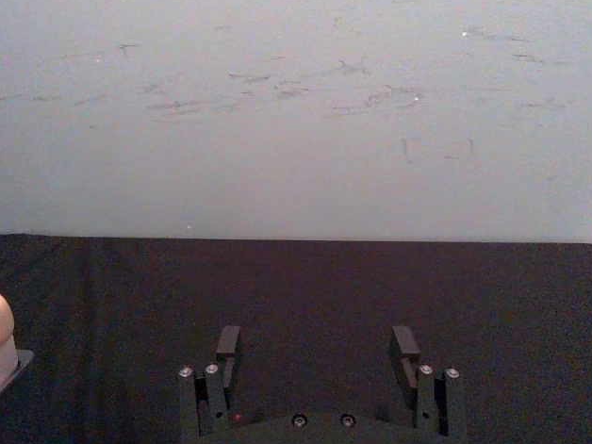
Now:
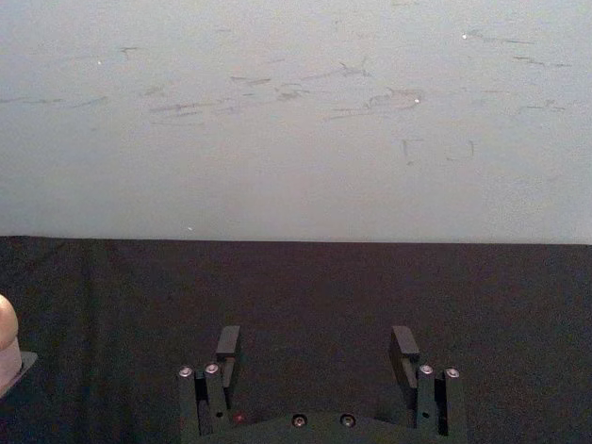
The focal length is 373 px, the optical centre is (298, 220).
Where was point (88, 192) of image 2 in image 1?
[86, 191]
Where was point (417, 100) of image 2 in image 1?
[416, 98]
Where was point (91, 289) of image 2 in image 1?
[90, 288]
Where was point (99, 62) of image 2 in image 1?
[97, 60]
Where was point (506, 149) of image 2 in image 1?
[506, 147]
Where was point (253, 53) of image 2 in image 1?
[252, 50]
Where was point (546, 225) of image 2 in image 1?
[546, 224]
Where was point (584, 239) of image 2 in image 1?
[584, 238]
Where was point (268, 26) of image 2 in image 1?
[267, 24]
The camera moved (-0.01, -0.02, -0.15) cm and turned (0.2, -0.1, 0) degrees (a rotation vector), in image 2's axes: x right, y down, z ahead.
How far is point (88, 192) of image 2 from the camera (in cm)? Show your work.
In image 1: (86, 191)
Lens distortion: small
With the camera's turn undone = (86, 191) rotated by (-0.2, 0.1, 0) degrees = (87, 192)
Disparity in x = 87 − 88 = -1 px, too small to triangulate
Depth ≈ 45.9 cm
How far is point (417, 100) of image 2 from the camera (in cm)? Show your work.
In image 1: (416, 98)
Lens distortion: small
With the camera's turn undone = (416, 98) rotated by (-0.2, 0.1, 0) degrees = (417, 99)
Disparity in y = 99 − 100 = -1 px, too small to triangulate
Depth ≈ 34.4 cm
